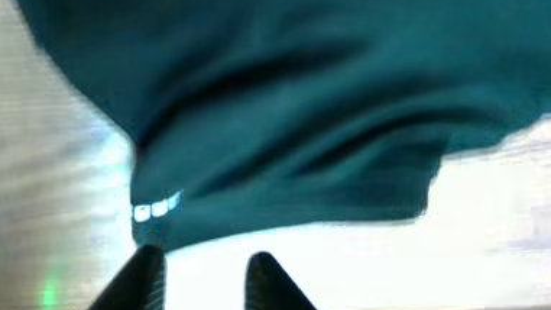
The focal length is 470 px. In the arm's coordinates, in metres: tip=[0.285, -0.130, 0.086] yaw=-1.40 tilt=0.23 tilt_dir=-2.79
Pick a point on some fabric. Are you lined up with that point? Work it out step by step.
Fabric: pixel (324, 6)
Going straight down, the gripper lands at: (195, 35)
Offset right in the picture: about 0.044 m
Offset up in the picture: about 0.012 m
Picture right, in the arm's axes = (cos(yaw), sin(yaw)) = (cos(-1.40), sin(-1.40)) = (0.170, -0.985)
Picture up, in the arm's axes = (-sin(yaw), cos(yaw)) = (0.985, 0.170)
Move = offset right * picture right + offset up * picture up = 0.044 * (0.170, -0.985) + 0.012 * (0.985, 0.170) = (0.019, -0.041) m
New position = tip + move = (0.285, -0.130) + (0.019, -0.041) = (0.304, -0.171) m
Distance to move = sqrt(0.019^2 + (-0.041)^2) = 0.045 m
Lined up (within 0.02 m)? 0.045 >= 0.02, so no
